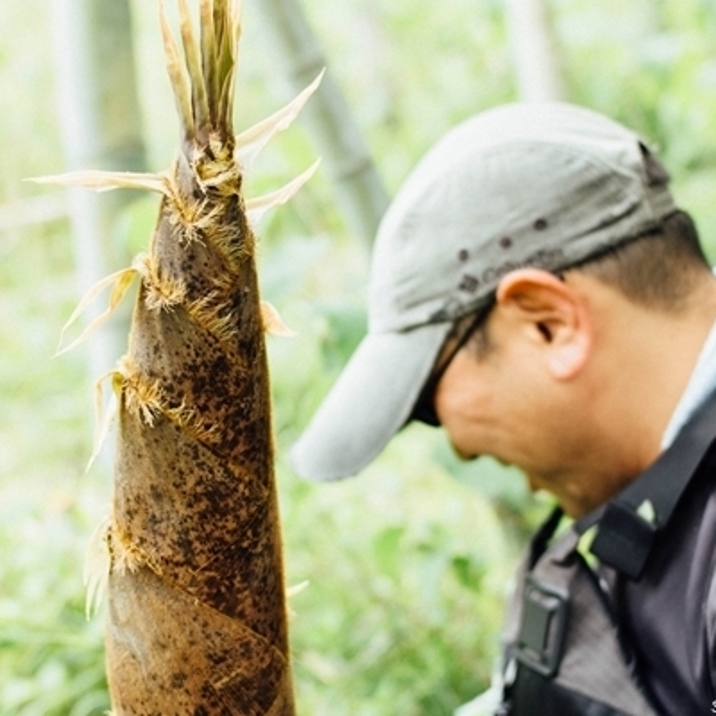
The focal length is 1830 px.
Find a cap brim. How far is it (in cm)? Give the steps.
Pixel: (367, 403)
Edges: (306, 477), (443, 323)
Size in the image = sqrt((443 - 306)^2 + (477 - 323)^2) = 206 px
Actual size ≈ 12.0 cm
Depth = focal length * actual size / size in the image = 1830 * 12.0 / 206 = 106.6 cm
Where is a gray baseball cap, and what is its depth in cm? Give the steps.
Pixel: (469, 253)
Edges: (294, 468), (605, 117)
Size in the image = sqrt((605 - 294)^2 + (468 - 117)^2) = 469 px
Actual size ≈ 26.4 cm
Depth = focal length * actual size / size in the image = 1830 * 26.4 / 469 = 103.0 cm
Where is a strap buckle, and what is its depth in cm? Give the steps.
Pixel: (541, 627)
Edges: (541, 673), (543, 582)
Size in the image = sqrt((543 - 541)^2 + (673 - 582)^2) = 91 px
Actual size ≈ 5.1 cm
Depth = focal length * actual size / size in the image = 1830 * 5.1 / 91 = 102.6 cm
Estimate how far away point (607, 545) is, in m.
0.99
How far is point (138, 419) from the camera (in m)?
0.68
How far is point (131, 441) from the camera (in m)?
0.69
